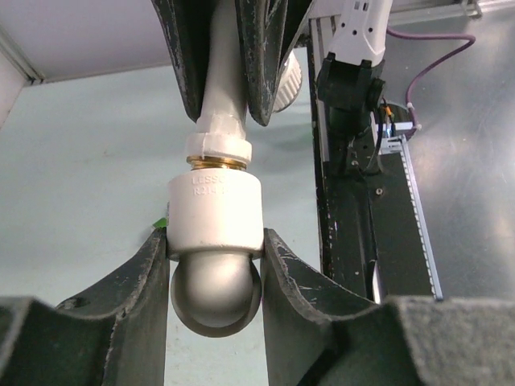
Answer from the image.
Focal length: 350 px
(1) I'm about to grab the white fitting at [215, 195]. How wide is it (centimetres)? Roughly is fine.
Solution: Just about 3 cm.
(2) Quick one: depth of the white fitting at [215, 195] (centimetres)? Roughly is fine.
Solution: Somewhere near 12 cm.
